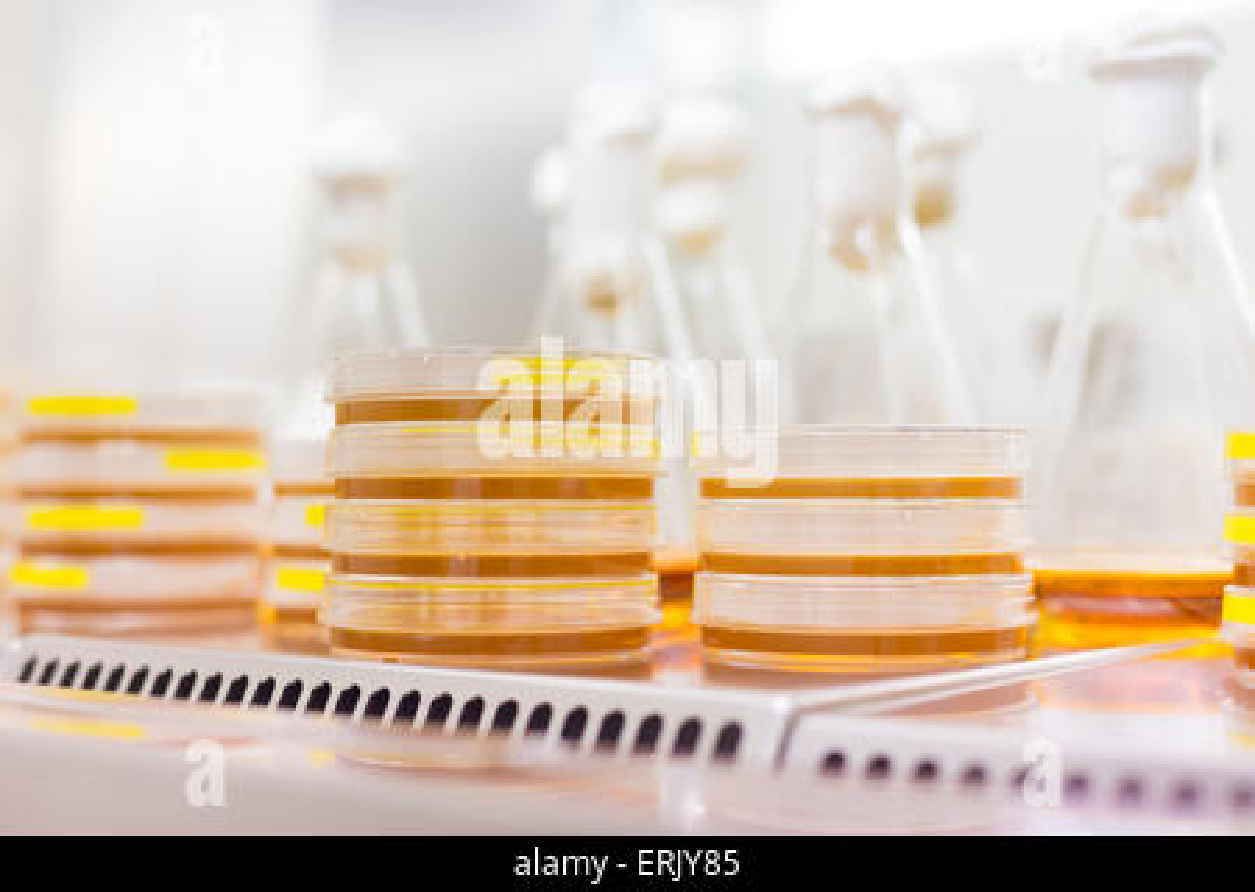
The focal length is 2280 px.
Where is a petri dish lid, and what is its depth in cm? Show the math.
Pixel: (865, 452)
Opposite edges: (695, 452), (1027, 450)
Size in pixels = √((1027 - 695)² + (452 - 450)²) = 332 px
Physical size ≈ 9.0 cm
Depth = focal length × physical size / size in pixels = 2280 × 9.0 / 332 = 61.8 cm
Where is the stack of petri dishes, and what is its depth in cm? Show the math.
Pixel: (492, 508)
Opposite edges: (336, 489), (653, 528)
Size in pixels = √((653 - 336)² + (528 - 489)²) = 319 px
Physical size ≈ 8.8 cm
Depth = focal length × physical size / size in pixels = 2280 × 8.8 / 319 = 62.9 cm
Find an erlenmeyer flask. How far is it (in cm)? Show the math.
Pixel: (868, 277)
Opposite edges: (852, 76), (879, 422)
Size in pixels = √((879 - 852)² + (422 - 76)²) = 347 px
Physical size ≈ 12.4 cm
Depth = focal length × physical size / size in pixels = 2280 × 12.4 / 347 = 81.5 cm
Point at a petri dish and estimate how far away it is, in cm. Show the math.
Pixel: (863, 623)
Opposite edges: (695, 623), (1036, 620)
Size in pixels = √((1036 - 695)² + (623 - 620)²) = 341 px
Physical size ≈ 9.2 cm
Depth = focal length × physical size / size in pixels = 2280 × 9.2 / 341 = 61.5 cm
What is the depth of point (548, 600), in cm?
62.0
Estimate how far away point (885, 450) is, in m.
0.615
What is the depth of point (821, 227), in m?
0.784
